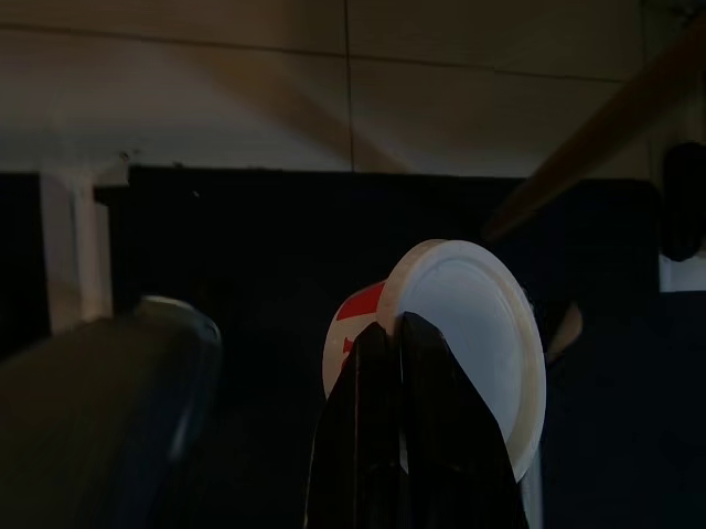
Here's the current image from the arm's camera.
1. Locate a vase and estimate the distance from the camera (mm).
No vase in view, so I can't say.
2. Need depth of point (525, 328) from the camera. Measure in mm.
approximately 149 mm
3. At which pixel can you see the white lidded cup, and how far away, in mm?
(473, 343), 141 mm
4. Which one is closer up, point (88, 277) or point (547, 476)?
point (88, 277)
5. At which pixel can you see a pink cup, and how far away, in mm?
I can't see the pink cup here.
